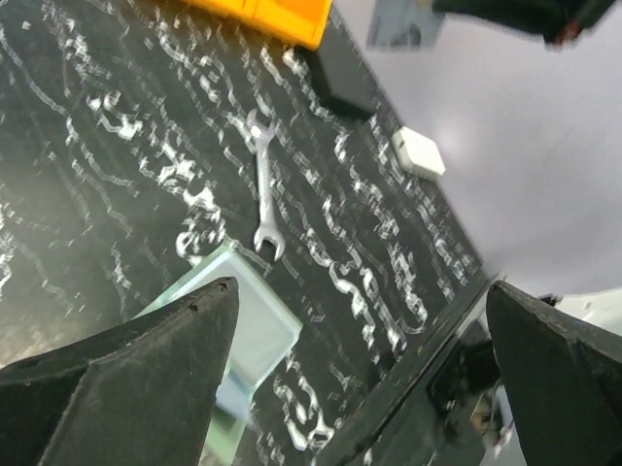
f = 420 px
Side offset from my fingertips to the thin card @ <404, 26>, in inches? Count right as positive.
1.1

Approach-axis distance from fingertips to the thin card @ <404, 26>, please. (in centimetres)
21.1

